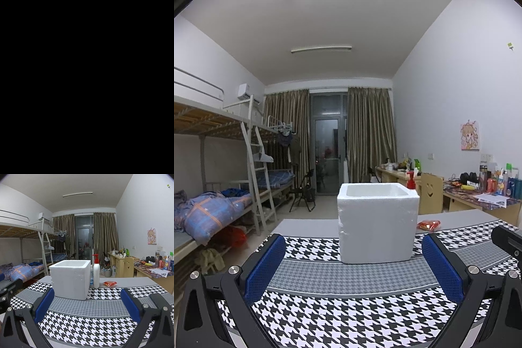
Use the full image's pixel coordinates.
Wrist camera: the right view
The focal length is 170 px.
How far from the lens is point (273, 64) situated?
2.771 metres

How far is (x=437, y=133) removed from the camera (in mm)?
2016

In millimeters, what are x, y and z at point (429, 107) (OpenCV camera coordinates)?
(1239, -1038, 2170)

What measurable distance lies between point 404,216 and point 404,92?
11.443 ft

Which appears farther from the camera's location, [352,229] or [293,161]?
[293,161]

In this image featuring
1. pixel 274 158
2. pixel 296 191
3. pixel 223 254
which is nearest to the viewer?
pixel 223 254

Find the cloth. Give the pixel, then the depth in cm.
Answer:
(352, 308), 20.5 cm

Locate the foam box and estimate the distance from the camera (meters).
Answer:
(376, 225), 0.323 meters

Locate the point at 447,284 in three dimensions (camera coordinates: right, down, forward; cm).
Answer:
(5.5, 5.9, 6.3)

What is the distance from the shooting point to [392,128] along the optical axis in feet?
12.777

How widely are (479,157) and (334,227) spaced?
155.5 centimetres

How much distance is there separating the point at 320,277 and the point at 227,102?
3.350 m

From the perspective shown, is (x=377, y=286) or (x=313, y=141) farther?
(x=313, y=141)

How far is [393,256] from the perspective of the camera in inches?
13.04

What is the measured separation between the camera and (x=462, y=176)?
1268mm

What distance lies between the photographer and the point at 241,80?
2536mm

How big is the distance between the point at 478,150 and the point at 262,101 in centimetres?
462.1

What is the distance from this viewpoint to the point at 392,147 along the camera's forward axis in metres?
3.906

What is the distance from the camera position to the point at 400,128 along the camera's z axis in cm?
353.5
